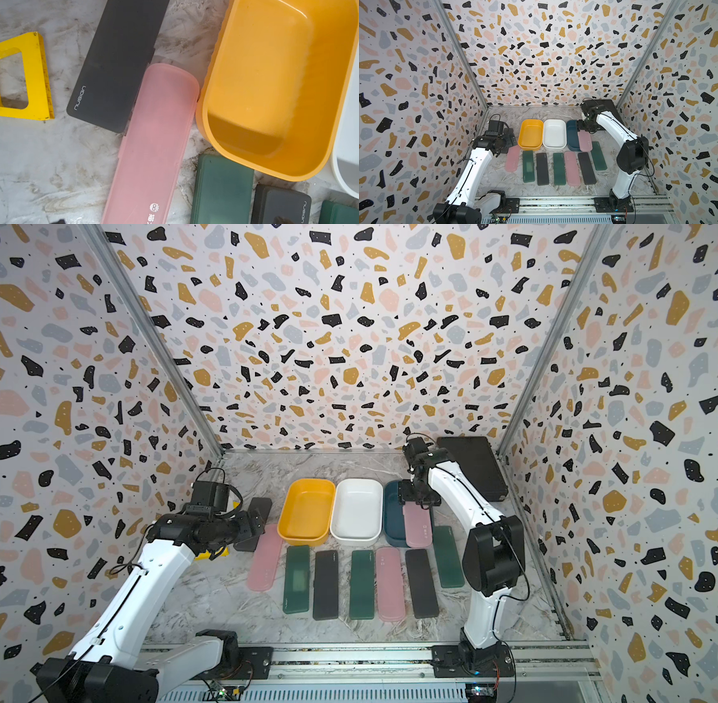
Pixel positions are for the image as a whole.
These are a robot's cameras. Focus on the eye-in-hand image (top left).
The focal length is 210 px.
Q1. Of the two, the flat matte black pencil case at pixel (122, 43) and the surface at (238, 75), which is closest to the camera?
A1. The flat matte black pencil case at pixel (122, 43).

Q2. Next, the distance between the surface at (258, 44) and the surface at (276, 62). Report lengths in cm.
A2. 3.6 centimeters.

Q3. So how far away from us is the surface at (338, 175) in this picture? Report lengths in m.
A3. 0.253 meters.

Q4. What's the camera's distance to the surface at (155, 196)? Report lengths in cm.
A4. 25.2 centimeters.

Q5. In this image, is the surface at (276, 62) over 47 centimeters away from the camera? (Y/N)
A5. N.

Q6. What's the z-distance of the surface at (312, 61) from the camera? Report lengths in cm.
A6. 31.2 centimeters.

